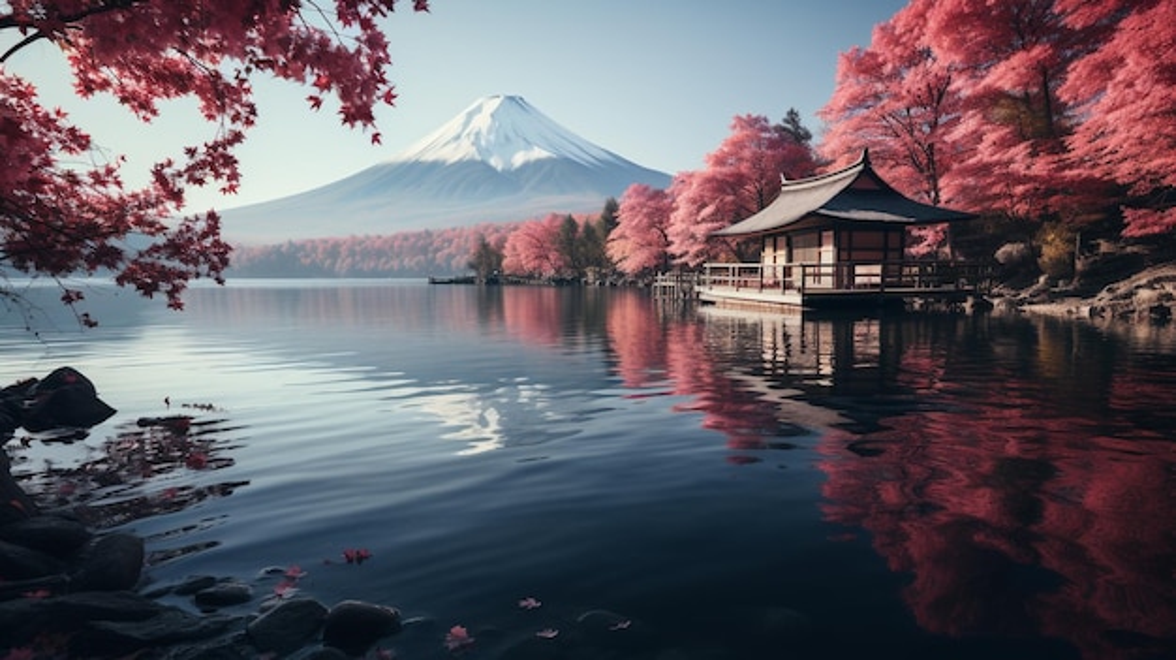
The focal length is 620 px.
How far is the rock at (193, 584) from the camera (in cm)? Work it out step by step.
Edges: (175, 594), (215, 576)
Physical size ≈ 27.4 cm
Size in pixels = √((215 − 175)² + (594 − 576)²) = 44 px
Distance = focal length × physical size / size in pixels = 620 × 27.4 / 44 = 386.1 cm
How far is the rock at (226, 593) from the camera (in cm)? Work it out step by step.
Edges: (193, 601), (252, 590)
Physical size ≈ 35.8 cm
Size in pixels = √((252 − 193)² + (601 − 590)²) = 60 px
Distance = focal length × physical size / size in pixels = 620 × 35.8 / 60 = 369.9 cm
